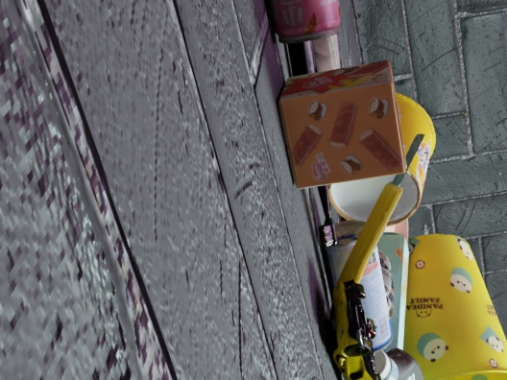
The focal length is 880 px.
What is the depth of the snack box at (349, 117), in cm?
75.1
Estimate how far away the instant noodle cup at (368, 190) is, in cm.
104.0
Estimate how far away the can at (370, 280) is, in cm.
91.0
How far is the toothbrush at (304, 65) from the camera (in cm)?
83.7
